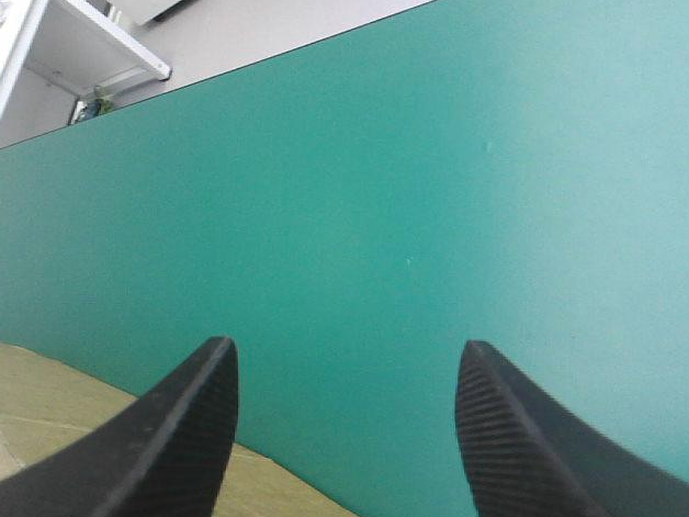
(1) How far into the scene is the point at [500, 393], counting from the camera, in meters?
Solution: 0.096 m.
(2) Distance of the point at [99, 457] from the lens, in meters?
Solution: Roughly 0.074 m.
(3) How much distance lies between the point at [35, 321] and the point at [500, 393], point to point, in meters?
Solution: approx 0.615 m
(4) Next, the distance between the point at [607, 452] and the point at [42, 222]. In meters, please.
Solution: My estimate is 0.717 m.
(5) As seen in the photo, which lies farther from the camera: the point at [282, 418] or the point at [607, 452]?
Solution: My answer is the point at [282, 418].
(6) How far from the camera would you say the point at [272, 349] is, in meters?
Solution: It's 0.383 m away.
